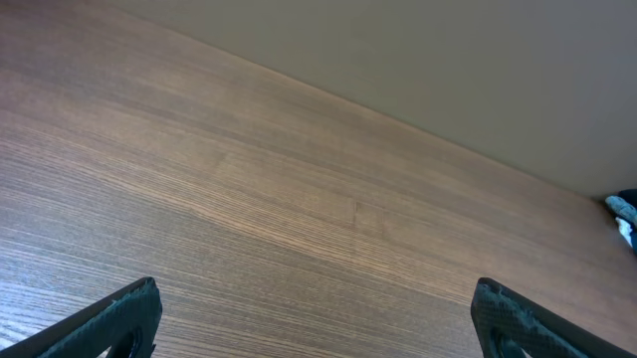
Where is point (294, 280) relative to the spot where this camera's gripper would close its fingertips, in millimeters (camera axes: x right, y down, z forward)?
(-21, 55, 186)

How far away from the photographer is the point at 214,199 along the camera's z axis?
0.316 meters

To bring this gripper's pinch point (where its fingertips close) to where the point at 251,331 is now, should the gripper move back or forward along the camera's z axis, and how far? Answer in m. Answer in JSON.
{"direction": "forward", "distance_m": 0.141}

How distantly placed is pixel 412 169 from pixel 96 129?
0.416 m

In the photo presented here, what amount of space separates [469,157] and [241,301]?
0.530 meters

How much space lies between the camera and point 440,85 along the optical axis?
57.9cm

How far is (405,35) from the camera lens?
0.533m

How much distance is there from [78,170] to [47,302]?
12.6 cm

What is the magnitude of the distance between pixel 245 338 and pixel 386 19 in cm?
50.0

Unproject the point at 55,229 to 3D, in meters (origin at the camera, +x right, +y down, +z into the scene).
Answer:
(-0.198, 0.037, 0.240)

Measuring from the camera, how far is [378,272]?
322 millimetres

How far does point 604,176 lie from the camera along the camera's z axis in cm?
65.9

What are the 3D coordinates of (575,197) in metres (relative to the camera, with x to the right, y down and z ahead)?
(0.539, 0.037, 0.672)

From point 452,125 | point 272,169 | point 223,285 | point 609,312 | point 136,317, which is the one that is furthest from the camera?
point 452,125

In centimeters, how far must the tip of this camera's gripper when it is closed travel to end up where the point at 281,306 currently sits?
18.0

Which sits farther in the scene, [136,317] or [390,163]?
[390,163]

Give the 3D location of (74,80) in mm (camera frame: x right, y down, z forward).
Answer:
(-288, -117, 375)

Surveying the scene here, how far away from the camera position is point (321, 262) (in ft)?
1.009

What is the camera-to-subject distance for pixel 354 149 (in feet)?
1.595

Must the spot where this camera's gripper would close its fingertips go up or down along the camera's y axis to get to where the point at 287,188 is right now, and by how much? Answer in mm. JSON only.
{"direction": "up", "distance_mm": 24}

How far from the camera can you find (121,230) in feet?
0.846

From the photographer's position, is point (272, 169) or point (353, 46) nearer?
point (272, 169)

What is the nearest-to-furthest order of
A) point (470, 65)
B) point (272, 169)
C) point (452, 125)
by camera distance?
1. point (272, 169)
2. point (470, 65)
3. point (452, 125)

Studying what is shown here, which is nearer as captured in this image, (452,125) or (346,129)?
(346,129)

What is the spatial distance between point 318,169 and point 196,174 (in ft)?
0.492

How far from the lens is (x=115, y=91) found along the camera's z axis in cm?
38.6

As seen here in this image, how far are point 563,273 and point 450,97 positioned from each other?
1.092ft
